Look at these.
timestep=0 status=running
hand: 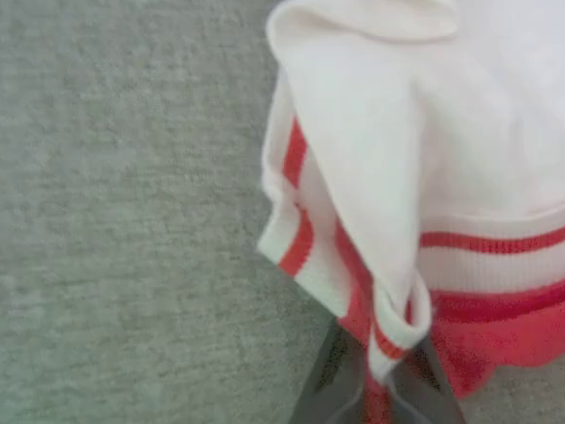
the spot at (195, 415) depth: 3.4 inches
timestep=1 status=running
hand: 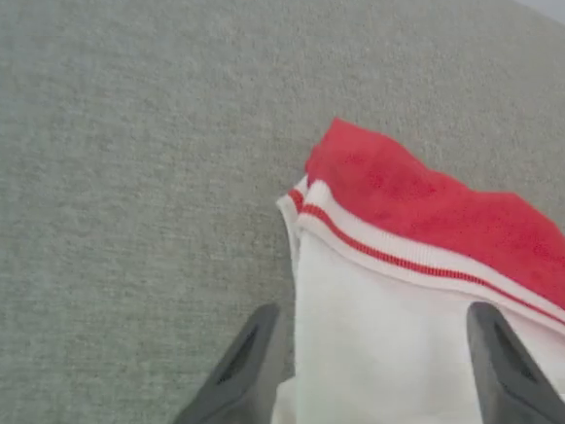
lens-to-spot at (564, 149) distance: 9.0 inches
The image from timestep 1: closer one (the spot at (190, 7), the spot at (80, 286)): The spot at (80, 286)
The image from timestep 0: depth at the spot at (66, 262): 3.5 inches
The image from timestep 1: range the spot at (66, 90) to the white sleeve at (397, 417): 5.5 inches
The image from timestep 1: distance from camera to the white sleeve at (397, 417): 5.2 inches
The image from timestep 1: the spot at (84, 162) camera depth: 6.1 inches
